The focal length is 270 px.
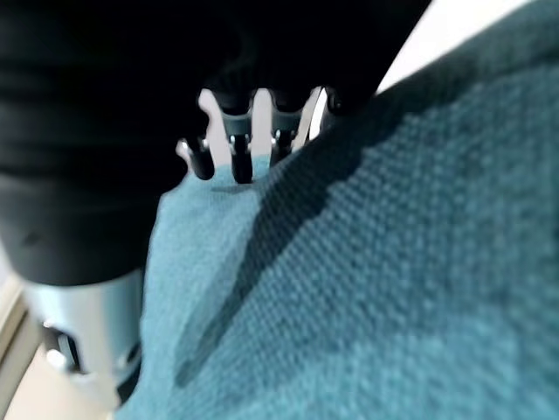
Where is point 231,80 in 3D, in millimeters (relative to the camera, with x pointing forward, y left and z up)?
(72, 9, 37)

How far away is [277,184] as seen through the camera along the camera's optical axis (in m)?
0.103

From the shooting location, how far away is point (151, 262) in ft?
0.471

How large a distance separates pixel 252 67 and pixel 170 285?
9.5 cm

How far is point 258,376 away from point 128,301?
41mm

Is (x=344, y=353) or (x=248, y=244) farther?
(x=248, y=244)

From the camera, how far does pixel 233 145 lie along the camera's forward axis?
130 millimetres

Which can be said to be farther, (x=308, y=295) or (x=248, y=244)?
(x=248, y=244)

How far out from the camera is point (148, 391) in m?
0.105

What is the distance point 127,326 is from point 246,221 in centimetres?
5.2

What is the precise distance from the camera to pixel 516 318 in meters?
0.044

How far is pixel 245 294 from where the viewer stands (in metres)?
0.091

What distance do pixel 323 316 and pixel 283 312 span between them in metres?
0.013

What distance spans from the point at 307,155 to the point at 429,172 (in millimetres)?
42

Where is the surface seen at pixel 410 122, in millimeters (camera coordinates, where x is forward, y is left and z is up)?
(72, -38, 26)

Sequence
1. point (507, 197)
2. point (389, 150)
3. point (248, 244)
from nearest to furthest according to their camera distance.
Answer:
point (507, 197), point (389, 150), point (248, 244)

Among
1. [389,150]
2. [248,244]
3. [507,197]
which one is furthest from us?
[248,244]

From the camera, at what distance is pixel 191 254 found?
0.404 feet

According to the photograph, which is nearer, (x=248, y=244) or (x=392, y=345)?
(x=392, y=345)

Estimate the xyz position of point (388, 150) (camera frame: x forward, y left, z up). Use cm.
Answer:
(7.4, -3.2, 1.9)

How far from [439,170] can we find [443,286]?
0.087 feet

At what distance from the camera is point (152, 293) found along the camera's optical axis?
0.425ft

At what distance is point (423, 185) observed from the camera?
64 mm
